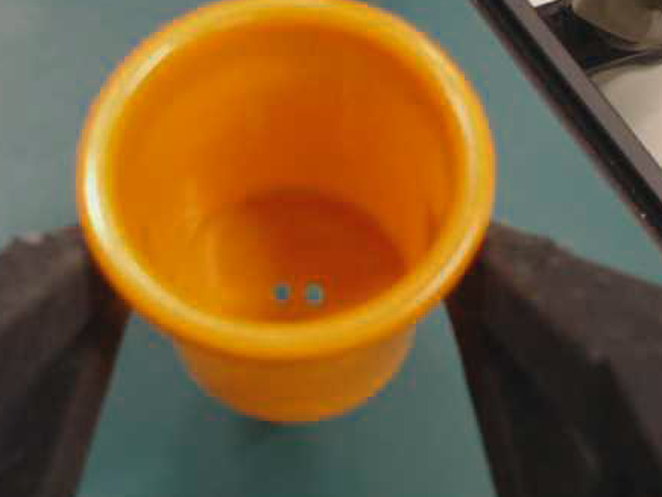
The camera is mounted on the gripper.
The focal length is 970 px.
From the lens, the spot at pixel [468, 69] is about 23 centimetres away.
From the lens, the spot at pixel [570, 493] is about 13 centimetres away.
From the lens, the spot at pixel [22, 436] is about 13 centimetres away.
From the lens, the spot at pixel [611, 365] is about 10 centimetres away.
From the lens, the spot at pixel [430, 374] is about 20 centimetres away.
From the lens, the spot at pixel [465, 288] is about 15 centimetres away.
